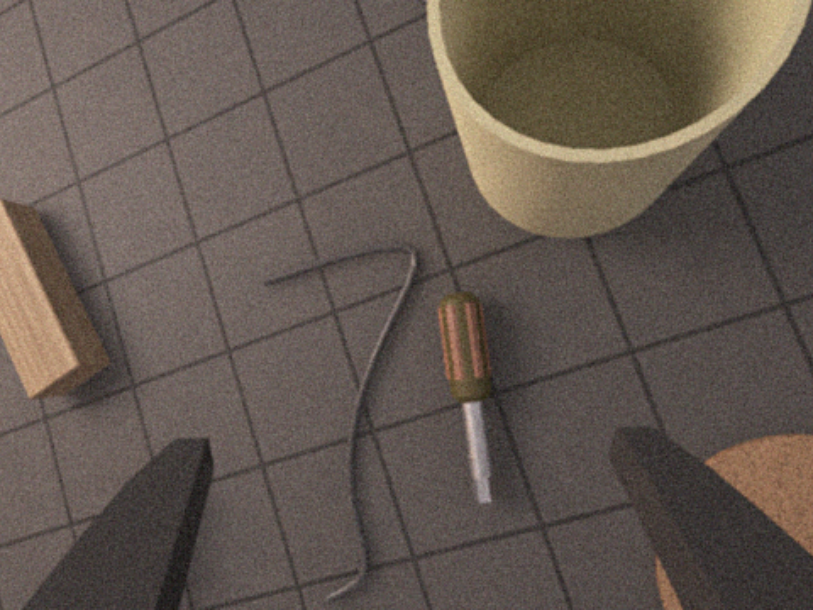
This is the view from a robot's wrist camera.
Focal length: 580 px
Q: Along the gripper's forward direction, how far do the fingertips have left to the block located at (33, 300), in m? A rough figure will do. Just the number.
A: 0.16
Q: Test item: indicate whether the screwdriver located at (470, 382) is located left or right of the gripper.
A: right
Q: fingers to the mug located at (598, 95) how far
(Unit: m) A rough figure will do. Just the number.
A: 0.19
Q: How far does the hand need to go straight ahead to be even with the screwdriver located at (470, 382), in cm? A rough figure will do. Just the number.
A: 10
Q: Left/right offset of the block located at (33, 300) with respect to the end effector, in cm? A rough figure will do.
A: 17 to the left
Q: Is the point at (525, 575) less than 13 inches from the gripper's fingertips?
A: Yep.
